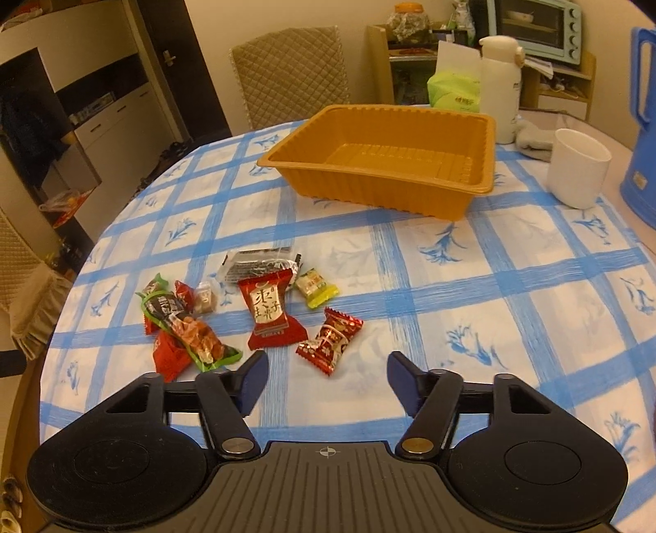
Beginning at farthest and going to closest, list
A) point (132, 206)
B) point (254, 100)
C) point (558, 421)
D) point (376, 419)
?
point (254, 100)
point (132, 206)
point (376, 419)
point (558, 421)

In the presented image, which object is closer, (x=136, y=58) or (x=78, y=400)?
(x=78, y=400)

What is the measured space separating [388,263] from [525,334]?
14.8 cm

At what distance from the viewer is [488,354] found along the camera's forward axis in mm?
218

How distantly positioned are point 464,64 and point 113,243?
0.72m

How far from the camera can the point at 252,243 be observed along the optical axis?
0.36 m

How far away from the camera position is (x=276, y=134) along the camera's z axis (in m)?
0.56

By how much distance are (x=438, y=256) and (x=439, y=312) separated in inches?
2.62

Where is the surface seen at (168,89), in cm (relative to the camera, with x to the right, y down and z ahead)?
(-165.2, -200.1, 237.2)

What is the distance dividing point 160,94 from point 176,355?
10.599 feet

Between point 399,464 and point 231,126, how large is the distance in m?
1.61

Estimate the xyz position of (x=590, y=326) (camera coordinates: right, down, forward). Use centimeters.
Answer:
(24.2, 4.0, 20.4)

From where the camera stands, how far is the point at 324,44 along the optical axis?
2.949 ft

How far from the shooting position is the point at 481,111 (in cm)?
40.9

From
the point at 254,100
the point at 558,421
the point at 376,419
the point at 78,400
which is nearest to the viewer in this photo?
the point at 558,421

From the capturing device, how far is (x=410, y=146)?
43.2 centimetres

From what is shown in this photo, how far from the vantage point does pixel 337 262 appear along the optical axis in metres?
0.31

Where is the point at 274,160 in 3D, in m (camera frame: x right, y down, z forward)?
(-0.069, -0.158, 0.368)

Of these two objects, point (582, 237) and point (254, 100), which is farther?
point (254, 100)

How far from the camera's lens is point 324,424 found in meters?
0.21

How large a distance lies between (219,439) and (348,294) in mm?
230

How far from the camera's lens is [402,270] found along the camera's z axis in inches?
11.39

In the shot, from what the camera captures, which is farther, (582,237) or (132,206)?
(132,206)
